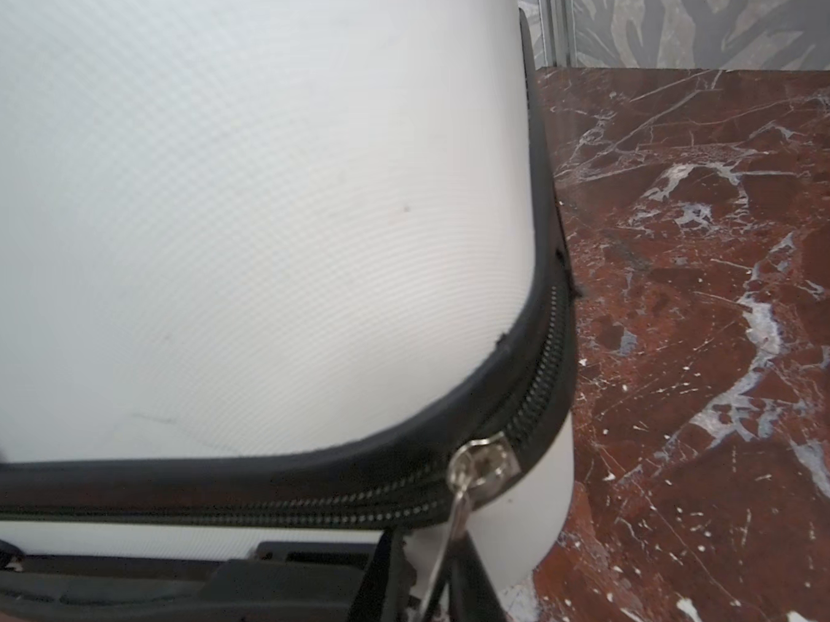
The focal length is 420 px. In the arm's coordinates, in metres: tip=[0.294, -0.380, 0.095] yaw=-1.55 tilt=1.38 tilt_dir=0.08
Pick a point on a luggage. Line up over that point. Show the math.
Luggage: at (204, 272)
Going straight down, the gripper lands at: (422, 557)
Error right in the picture ≈ -0.009 m
Error up in the picture ≈ 0.008 m
Picture right, in the arm's axes = (cos(yaw), sin(yaw)) = (cos(-1.55), sin(-1.55)) = (0.021, -1.000)
Picture up, in the arm's axes = (-sin(yaw), cos(yaw)) = (1.000, 0.021)
Move = error right × picture right + error up × picture up = -0.009 × (0.021, -1.000) + 0.008 × (1.000, 0.021) = (0.008, 0.009) m
Target = tip + move = (0.294, -0.380) + (0.008, 0.009) = (0.302, -0.371) m
Length of the move = √(0.008² + 0.009²) = 0.012 m
Lined up to begin with (within 0.02 m)? 0.012 < 0.02, so yes
